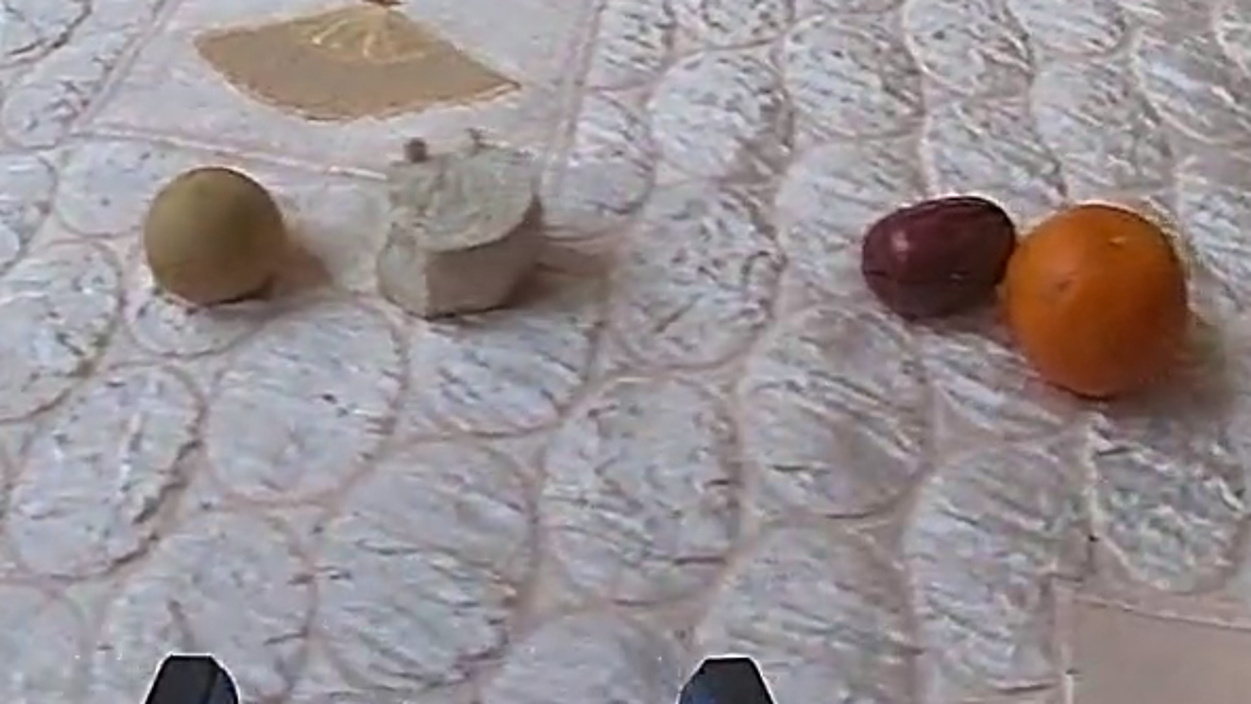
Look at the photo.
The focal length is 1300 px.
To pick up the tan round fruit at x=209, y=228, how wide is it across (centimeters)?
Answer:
Side to side, the width of the tan round fruit at x=209, y=228 is about 2.5 centimeters.
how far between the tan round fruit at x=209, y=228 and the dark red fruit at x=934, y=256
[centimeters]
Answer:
The Euclidean distance from the tan round fruit at x=209, y=228 to the dark red fruit at x=934, y=256 measures 12.2 centimeters.
